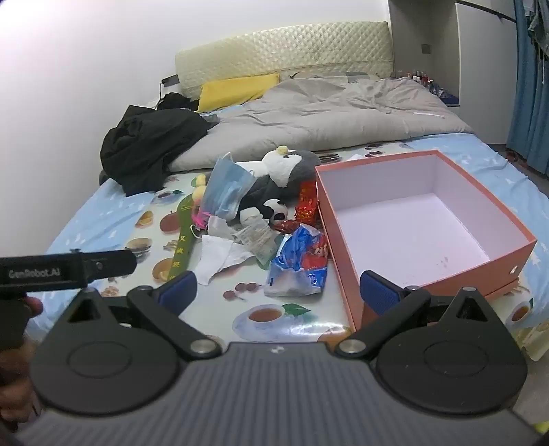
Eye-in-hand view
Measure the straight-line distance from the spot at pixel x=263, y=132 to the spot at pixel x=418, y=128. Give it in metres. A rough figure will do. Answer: 0.59 metres
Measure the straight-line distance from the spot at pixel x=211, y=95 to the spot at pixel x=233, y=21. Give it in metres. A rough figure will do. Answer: 0.73 metres
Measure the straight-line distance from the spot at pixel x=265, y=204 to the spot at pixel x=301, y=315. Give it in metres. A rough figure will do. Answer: 0.27 metres
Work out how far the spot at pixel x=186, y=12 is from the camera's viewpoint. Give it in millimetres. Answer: 1607 millimetres
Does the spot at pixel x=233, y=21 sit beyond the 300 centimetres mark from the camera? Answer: No
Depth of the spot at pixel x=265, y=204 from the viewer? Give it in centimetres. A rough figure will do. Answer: 57 centimetres
